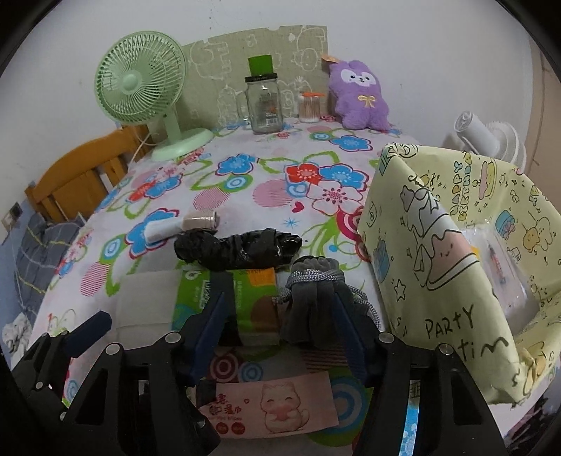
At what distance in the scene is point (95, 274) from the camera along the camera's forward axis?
0.205 meters

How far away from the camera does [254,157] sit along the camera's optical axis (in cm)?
35.4

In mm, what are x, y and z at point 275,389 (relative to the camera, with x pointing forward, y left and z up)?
(110, 2, -91)

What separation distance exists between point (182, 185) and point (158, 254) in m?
0.154

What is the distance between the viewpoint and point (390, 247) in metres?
0.126

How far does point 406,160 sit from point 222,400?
0.659 ft

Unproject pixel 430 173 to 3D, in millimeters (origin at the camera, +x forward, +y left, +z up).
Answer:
(129, -116, 51)

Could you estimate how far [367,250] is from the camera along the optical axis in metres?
0.189

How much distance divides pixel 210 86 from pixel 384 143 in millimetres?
472

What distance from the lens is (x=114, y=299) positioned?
0.582 feet

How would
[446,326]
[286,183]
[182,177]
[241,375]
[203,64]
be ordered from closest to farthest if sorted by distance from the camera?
[446,326] → [241,375] → [286,183] → [182,177] → [203,64]

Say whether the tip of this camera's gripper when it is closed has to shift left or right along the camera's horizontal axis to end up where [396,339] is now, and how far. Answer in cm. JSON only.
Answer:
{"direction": "right", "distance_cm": 4.5}

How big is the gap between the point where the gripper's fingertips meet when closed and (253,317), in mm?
21

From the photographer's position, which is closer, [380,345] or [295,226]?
[380,345]

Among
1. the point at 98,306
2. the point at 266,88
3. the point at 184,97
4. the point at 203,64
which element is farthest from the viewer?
the point at 184,97

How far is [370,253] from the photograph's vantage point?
0.545ft

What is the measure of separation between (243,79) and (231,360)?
0.615 metres

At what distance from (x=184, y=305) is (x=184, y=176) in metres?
0.288

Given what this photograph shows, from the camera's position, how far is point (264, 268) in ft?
0.527

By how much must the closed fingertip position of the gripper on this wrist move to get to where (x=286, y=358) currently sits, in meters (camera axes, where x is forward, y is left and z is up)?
(0.004, -0.004, -0.044)

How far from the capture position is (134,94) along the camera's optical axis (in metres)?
0.272

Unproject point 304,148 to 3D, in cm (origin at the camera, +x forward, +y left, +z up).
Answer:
(36.2, -4.6, 16.4)

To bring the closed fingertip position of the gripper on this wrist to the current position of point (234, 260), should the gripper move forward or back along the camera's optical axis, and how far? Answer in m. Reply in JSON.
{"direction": "forward", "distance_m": 0.036}

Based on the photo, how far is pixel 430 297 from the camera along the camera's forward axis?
8.0 centimetres

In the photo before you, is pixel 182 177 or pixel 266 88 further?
pixel 266 88

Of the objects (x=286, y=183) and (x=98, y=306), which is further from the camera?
(x=286, y=183)

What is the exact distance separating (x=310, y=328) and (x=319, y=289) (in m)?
0.024
